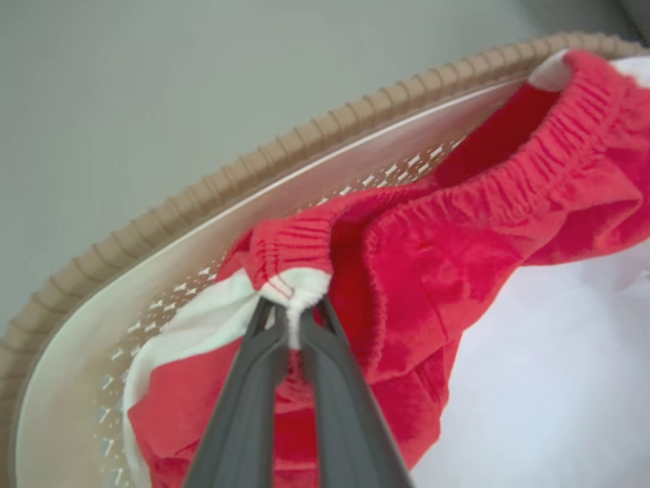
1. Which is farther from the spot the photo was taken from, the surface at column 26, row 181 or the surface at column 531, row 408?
The surface at column 26, row 181.
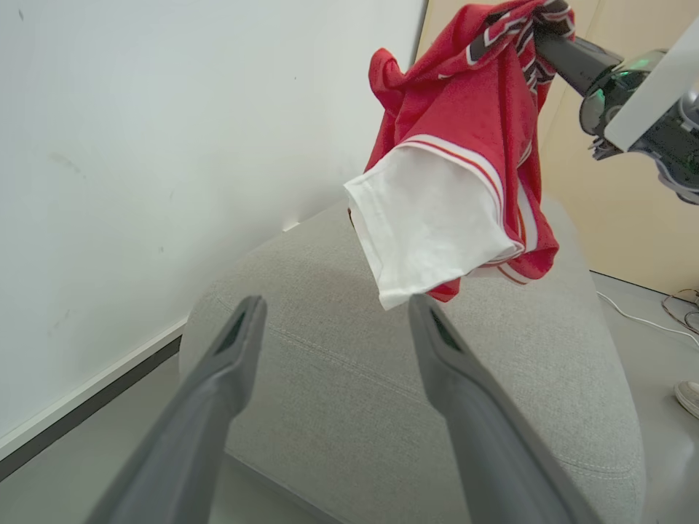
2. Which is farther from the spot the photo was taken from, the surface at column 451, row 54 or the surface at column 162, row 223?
The surface at column 162, row 223.
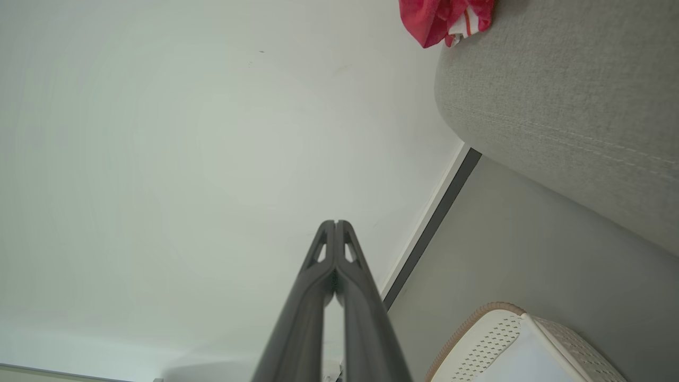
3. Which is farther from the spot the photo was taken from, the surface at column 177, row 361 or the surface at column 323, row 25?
The surface at column 177, row 361.
